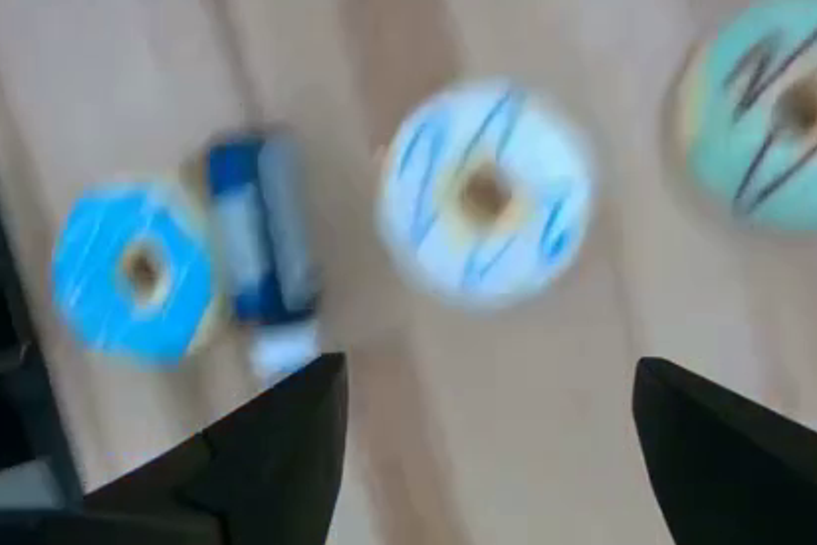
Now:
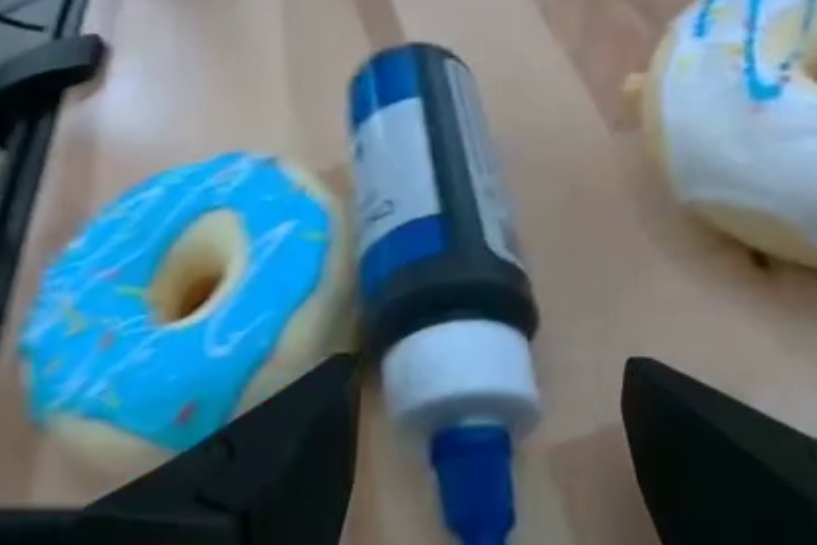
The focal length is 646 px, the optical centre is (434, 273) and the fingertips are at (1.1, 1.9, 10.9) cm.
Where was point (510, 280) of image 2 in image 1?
[305, 306]
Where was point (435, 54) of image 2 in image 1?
[260, 146]
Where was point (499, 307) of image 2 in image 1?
[300, 316]
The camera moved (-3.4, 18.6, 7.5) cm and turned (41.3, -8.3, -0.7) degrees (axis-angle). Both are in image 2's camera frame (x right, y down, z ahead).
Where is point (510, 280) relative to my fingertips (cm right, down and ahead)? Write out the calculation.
Same point in image 1: (305, 306)
Lens distortion: small
Corrected for the turn = (305, 306) rotated by (-41.3, 8.3, 0.7) degrees = (370, 892)
Disparity in y = 892 - 280 = 612 px
Pixels from centre = 892 - 273 = 619 px
Depth = (focal length * move down - pixels from centre * move ahead) / disparity = (646 * 18.6 - 619 * 7.5) / 612 = (12015.6 - 4642.5) / 612 = 7373.1 / 612 = 12.0 cm
Right of the camera = (x - centre x) * depth / focal length = (510 - 434) * 12.0 / 646 = 1.4 cm
Down from the camera = (y - centre y) * depth / focal length = (280 - 273) * 12.0 / 646 = 0.1 cm
Offset = (right, down, depth) - fingertips = (1.4, 0.1, 12.0) - (1.1, 1.9, 10.9) = (0.3, -1.8, 1.1) cm
Would closing now pinch that exact spot? no
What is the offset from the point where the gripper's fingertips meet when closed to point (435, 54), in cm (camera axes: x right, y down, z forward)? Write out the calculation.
Same point in image 1: (260, 146)
Lens distortion: small
Corrected for the turn = (260, 146) rotated by (-41.3, 8.3, 0.7) degrees = (344, 644)
Disparity in y = 644 - 54 = 590 px
Pixels from centre = 644 - 273 = 371 px
Depth = (focal length * move down - pixels from centre * move ahead) / disparity = (646 * 18.6 - 371 * 7.5) / 590 = (12015.6 - 2782.5) / 590 = 9233.1 / 590 = 15.6 cm
Right of the camera = (x - centre x) * depth / focal length = (435 - 434) * 15.6 / 646 = 0.0 cm
Down from the camera = (y - centre y) * depth / focal length = (54 - 273) * 15.6 / 646 = -5.3 cm
Offset = (right, down, depth) - fingertips = (0.0, -5.3, 15.6) - (1.1, 1.9, 10.9) = (-1.1, -7.2, 4.7) cm
Would closing now pinch that exact spot? no
